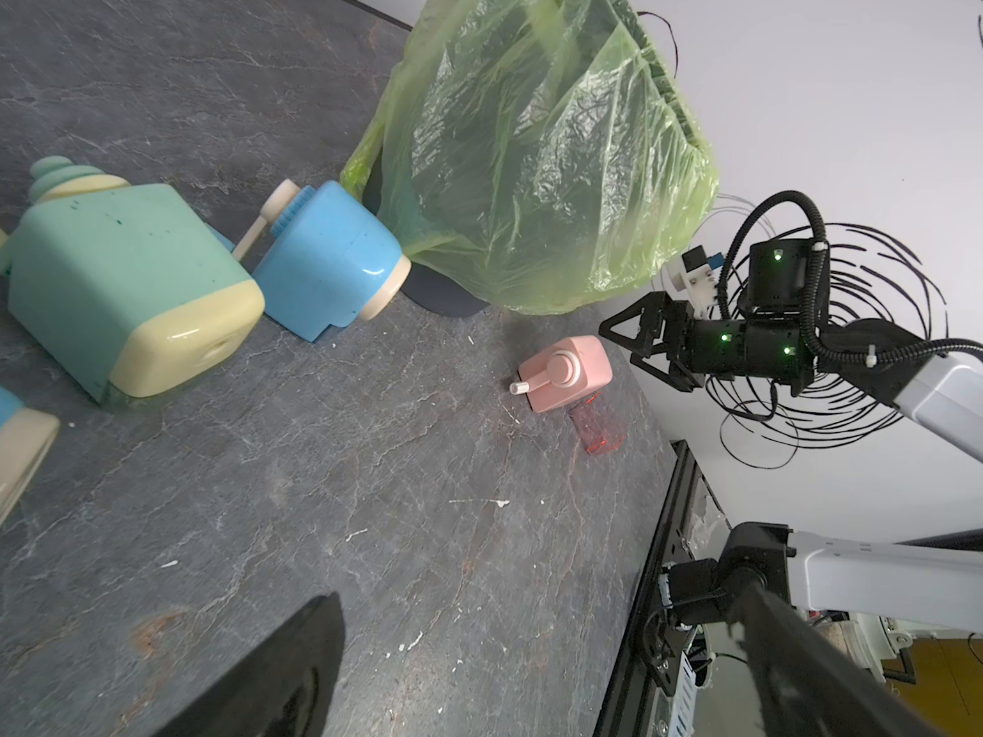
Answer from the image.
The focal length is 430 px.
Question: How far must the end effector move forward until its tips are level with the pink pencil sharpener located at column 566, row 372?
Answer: 12.2 in

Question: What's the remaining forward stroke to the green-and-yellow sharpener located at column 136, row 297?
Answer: 3.6 in

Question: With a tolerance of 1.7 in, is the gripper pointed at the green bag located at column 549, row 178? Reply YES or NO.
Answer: NO

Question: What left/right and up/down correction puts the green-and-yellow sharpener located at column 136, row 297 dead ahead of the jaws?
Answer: 5.9 in left; 1.5 in up

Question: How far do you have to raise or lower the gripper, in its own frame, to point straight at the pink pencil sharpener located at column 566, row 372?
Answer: 4.1 in down

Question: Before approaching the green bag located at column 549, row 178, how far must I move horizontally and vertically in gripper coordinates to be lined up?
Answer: 0.2 in right; 2.7 in up

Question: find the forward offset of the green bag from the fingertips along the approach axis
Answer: 7.6 in

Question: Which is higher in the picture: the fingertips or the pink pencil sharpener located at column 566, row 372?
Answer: the pink pencil sharpener located at column 566, row 372

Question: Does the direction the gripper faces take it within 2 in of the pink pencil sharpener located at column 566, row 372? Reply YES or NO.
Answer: NO

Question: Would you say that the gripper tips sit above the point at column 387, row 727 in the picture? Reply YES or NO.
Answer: YES

